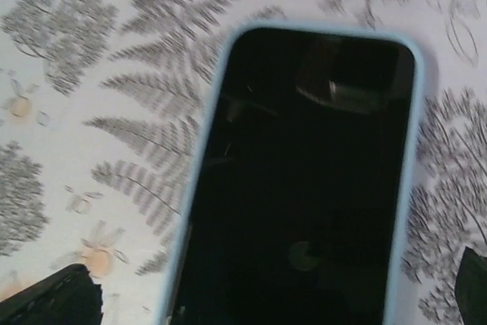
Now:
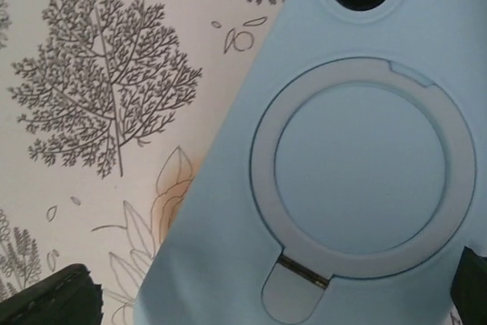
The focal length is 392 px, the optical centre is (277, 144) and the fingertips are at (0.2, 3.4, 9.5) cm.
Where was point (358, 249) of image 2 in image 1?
out of view
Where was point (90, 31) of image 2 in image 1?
out of view
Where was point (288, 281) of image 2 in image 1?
out of view
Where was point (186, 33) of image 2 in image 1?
[50, 188]
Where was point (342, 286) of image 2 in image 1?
out of view
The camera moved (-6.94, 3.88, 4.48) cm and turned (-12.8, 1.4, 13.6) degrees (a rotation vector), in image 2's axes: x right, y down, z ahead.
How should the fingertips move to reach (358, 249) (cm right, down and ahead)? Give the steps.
Match in image 1: out of view, so can't triangulate
Depth ≈ 10.0 cm
Right of the camera = (x - centre x) · depth / focal length = (358 - 277) · 10.0 / 392 = 2.1 cm
Down from the camera = (y - centre y) · depth / focal length = (249 - 144) · 10.0 / 392 = 2.7 cm
Offset = (right, down, depth) - fingertips = (2.1, 2.7, 10.0) - (0.2, 3.4, 9.5) = (1.9, -0.7, 0.5) cm
Between the fingers? maybe
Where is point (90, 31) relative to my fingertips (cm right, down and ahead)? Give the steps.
Match in image 1: out of view, so can't triangulate
Depth ≈ 12.3 cm
Right of the camera = (x - centre x) · depth / focal length = (90 - 277) · 12.3 / 392 = -5.9 cm
Down from the camera = (y - centre y) · depth / focal length = (31 - 144) · 12.3 / 392 = -3.5 cm
Offset = (right, down, depth) - fingertips = (-5.9, -3.5, 12.3) - (0.2, 3.4, 9.5) = (-6.1, -6.9, 2.8) cm
Between the fingers? no
